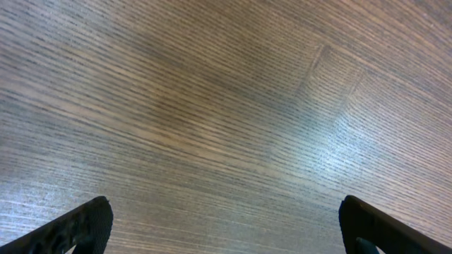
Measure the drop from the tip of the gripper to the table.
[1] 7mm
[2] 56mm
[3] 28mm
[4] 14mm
2
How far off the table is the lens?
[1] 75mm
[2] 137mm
2
